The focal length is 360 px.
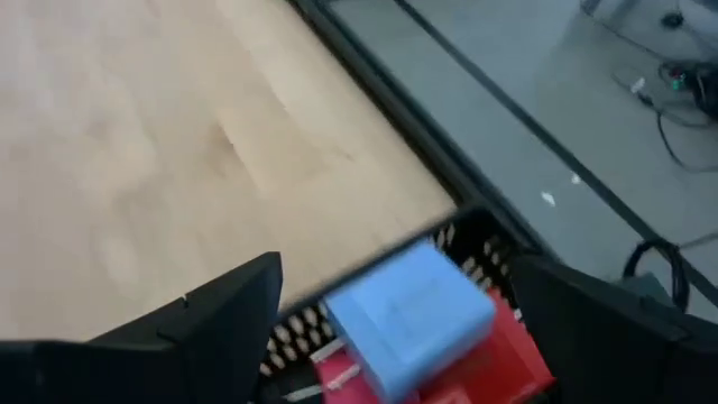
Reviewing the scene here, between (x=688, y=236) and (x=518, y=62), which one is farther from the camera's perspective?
(x=518, y=62)

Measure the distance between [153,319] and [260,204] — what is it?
16.7cm

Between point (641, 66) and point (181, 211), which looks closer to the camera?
point (181, 211)

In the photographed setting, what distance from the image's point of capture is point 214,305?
70mm

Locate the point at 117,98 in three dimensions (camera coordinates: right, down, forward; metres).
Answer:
(-0.176, -0.077, 0.258)

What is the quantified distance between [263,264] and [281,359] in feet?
0.29

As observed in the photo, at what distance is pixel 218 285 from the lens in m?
0.08

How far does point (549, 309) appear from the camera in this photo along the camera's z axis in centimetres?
8.7

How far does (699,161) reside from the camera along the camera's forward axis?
60.92 inches

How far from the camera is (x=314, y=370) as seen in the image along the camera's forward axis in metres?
0.16

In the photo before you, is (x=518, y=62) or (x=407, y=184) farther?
(x=518, y=62)

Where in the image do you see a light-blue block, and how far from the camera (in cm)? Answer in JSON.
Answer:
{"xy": [410, 309], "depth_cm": 14.3}

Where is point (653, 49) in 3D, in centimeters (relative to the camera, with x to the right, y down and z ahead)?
(153.7, -81.3, 188.6)

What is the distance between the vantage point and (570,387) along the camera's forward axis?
0.264 feet

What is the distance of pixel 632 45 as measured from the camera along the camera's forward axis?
6.392 feet

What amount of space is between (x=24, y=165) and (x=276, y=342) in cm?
20.3

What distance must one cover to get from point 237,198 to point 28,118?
15.4 cm

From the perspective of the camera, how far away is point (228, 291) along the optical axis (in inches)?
3.01
